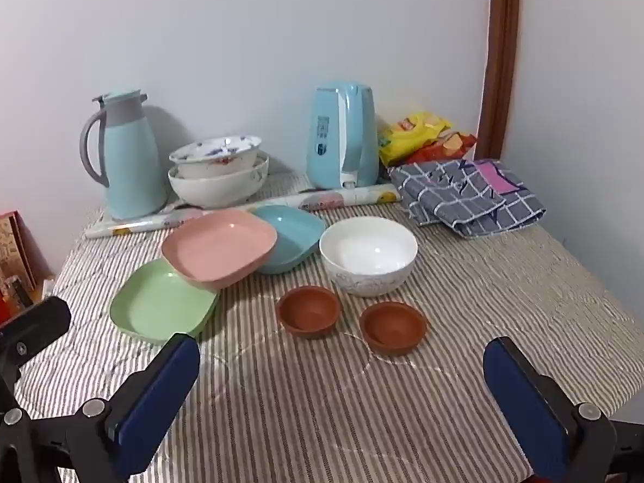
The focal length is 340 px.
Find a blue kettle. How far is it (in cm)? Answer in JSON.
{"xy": [131, 178], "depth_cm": 51.8}
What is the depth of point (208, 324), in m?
0.37
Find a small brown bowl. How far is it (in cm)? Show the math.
Location: (309, 311)
Edges: (276, 311), (340, 311)
Size in pixels = 340 - 276 = 64 px
Physical size ~ 7.3 cm
Distance from the camera = focal length * physical size / size in pixels = 340 * 7.3 / 64 = 38.8 cm
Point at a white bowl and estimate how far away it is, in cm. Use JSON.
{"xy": [369, 254], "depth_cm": 45.9}
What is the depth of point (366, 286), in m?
0.38
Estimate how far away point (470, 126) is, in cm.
82.1
